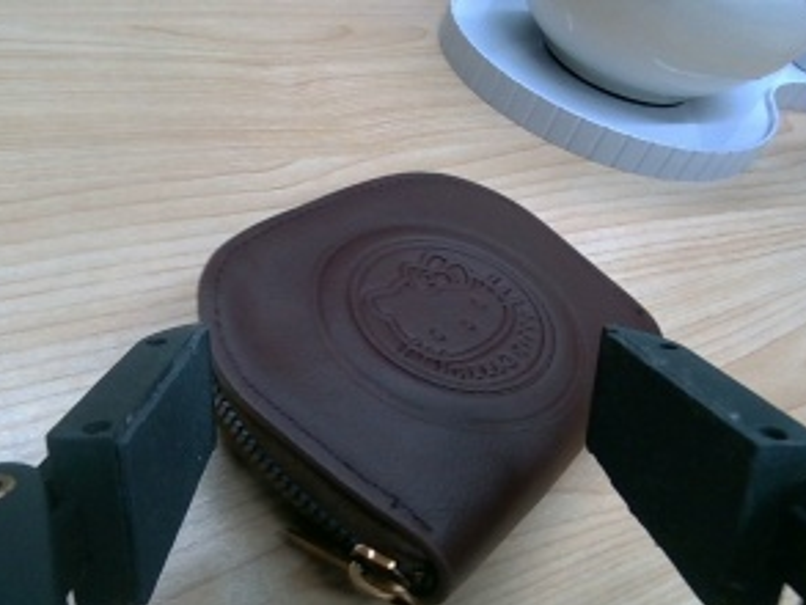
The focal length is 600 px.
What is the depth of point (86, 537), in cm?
6.9
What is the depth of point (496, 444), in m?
0.119
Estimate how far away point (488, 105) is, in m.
0.263
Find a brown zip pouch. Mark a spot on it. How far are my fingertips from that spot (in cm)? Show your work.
Where the fingertips would meet: pixel (398, 370), depth ~ 11.4 cm
Brown zip pouch: pixel (408, 312), depth ~ 13.6 cm
Ahead = object depth - fingertip depth = 13.6 - 11.4 = 2.2 cm
Right of the fingertips ~ 0.4 cm
Down from the fingertips ~ -1.2 cm
Total distance = sqrt(ahead**2 + right**2 + down**2) = sqrt(2.2**2 + 0.4**2 + (-1.2)**2) = 2.5 cm
